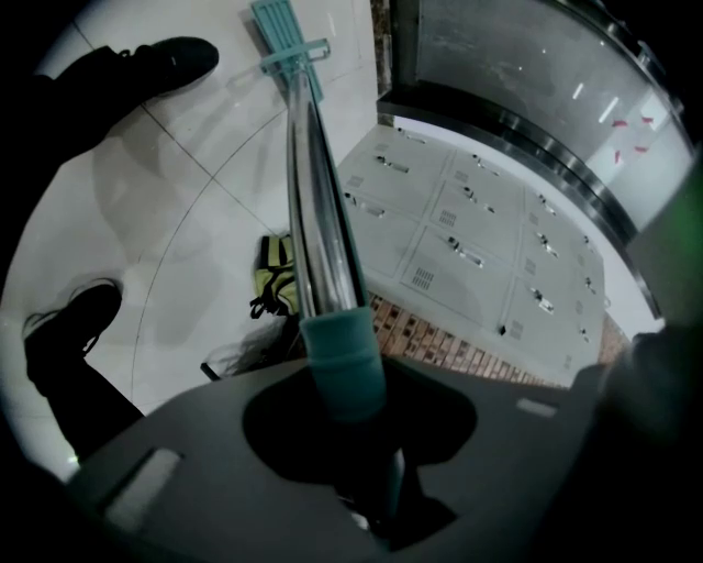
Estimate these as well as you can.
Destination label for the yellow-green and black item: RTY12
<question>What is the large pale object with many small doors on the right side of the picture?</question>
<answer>It looks like a bank of lockers.</answer>
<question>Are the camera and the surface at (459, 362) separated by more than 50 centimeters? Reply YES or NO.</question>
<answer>YES.</answer>
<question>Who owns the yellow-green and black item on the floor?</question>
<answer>The photo doesn't show who owns it, so I can't tell.</answer>
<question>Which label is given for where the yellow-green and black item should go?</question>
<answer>RTY12</answer>
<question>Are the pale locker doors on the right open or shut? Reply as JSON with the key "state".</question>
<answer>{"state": "shut"}</answer>
